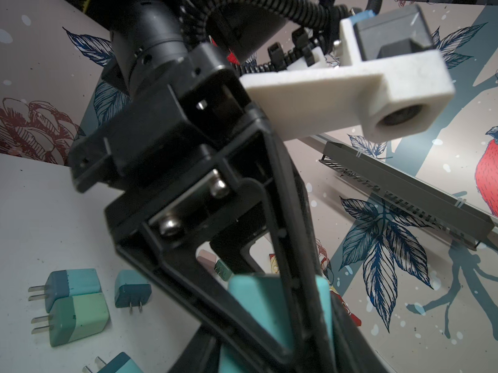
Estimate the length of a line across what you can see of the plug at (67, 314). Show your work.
Physical span ≈ 4.7 cm
Edge pixels: (62, 298), (75, 339)
Span in pixels = sqrt((75 - 62)^2 + (339 - 298)^2) = 43 px
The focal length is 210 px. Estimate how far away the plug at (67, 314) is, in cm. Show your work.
Depth = focal length * physical span / span in pixels = 210 * 4.7 / 43 = 23.0 cm
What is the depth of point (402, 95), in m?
0.082
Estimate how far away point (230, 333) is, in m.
0.069
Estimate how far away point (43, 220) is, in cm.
34.9
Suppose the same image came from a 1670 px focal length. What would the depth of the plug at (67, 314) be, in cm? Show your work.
Depth = focal length * physical span / span in pixels = 1670 * 4.7 / 43 = 182.5 cm
